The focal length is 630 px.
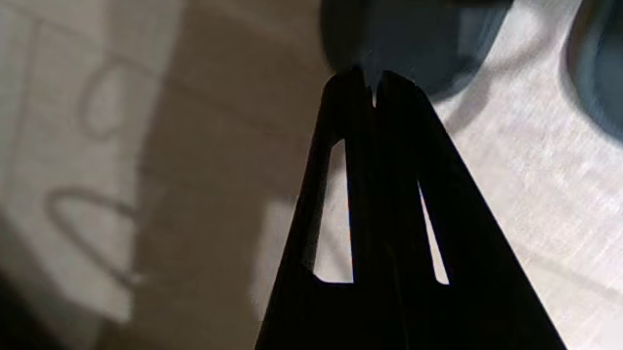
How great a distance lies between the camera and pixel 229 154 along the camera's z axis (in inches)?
13.74

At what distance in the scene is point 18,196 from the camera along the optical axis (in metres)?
0.40

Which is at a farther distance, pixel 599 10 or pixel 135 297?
pixel 135 297

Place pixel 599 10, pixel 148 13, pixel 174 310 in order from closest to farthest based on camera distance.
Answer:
1. pixel 599 10
2. pixel 148 13
3. pixel 174 310

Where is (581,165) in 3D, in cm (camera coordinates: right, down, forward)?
(13.1, -0.5, 30.4)

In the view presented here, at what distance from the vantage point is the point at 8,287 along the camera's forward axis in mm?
453

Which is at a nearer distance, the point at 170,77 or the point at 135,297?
the point at 170,77

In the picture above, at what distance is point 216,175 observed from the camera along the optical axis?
35.9 centimetres

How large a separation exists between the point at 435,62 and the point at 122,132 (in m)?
0.18

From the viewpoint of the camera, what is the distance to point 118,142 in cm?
36.2

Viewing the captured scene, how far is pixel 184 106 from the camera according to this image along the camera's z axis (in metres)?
0.34

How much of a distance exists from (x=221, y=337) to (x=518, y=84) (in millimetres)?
258

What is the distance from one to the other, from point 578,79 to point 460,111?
5.7cm

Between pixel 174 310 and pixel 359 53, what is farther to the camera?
pixel 174 310

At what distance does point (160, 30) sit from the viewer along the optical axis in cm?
31.7

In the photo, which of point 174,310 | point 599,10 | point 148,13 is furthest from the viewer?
point 174,310

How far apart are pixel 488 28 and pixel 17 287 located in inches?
14.38

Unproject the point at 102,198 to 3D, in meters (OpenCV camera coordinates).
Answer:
(-0.127, 0.014, 0.388)

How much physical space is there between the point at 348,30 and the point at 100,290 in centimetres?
25.8

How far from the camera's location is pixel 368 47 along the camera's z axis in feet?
0.94

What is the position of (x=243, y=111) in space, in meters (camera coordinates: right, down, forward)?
(-0.036, -0.034, 0.332)

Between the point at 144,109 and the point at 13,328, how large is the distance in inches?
9.15

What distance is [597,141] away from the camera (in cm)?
29.5
